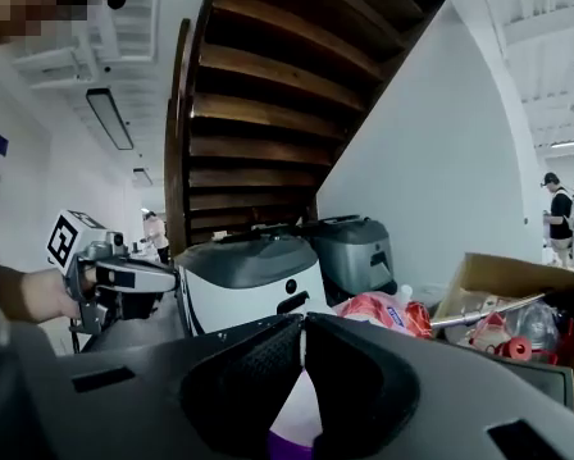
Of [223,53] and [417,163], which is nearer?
[223,53]

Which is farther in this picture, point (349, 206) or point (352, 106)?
point (349, 206)

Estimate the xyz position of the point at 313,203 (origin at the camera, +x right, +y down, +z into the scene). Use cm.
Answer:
(28.9, -29.8, 210.7)

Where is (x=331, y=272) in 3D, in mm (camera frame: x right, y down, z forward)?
(257, 251, 1106)

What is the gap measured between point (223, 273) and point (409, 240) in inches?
48.44

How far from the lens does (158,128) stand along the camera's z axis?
7.503ft

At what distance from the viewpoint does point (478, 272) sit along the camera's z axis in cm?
56.5

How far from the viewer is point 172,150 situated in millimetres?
1435

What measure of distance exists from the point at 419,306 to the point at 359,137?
148.6cm

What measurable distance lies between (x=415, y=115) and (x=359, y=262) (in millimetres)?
1048

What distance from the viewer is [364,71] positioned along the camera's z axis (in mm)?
979

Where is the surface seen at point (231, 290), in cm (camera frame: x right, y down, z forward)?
(-16.8, 18.1, 56.5)

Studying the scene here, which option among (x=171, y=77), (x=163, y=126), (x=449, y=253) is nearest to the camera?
(x=449, y=253)

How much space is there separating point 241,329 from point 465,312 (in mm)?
885

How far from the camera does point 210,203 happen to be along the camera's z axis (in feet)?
5.279

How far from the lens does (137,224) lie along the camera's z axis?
13.508 feet

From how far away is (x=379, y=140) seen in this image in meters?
1.264

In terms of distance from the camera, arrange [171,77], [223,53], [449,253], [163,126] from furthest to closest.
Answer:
[163,126] > [171,77] > [449,253] > [223,53]

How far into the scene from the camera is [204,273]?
1.992 feet

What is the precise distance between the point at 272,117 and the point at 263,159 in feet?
1.063

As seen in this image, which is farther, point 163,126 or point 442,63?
point 163,126

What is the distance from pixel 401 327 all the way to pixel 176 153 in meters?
1.814

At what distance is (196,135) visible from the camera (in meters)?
1.119
